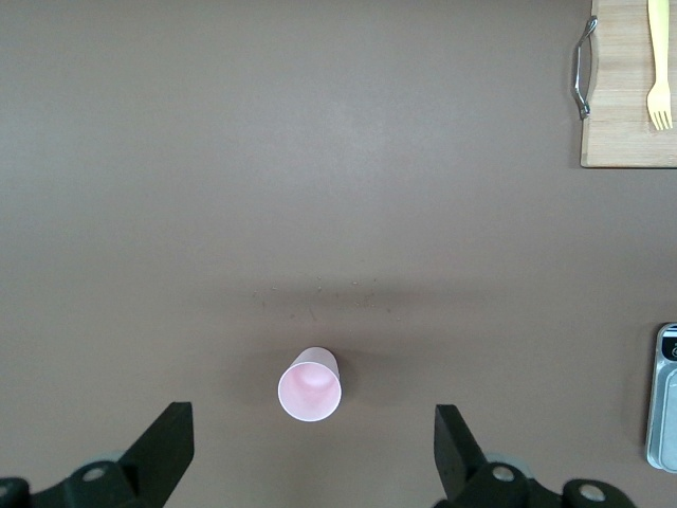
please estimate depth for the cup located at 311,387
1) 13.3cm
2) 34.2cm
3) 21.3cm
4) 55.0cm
4
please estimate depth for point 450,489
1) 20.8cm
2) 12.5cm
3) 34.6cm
2
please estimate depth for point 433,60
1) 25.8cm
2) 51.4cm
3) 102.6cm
2
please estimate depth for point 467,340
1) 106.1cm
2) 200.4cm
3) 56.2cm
3
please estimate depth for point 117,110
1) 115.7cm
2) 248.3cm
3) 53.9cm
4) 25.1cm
3
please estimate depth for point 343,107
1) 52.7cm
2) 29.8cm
1
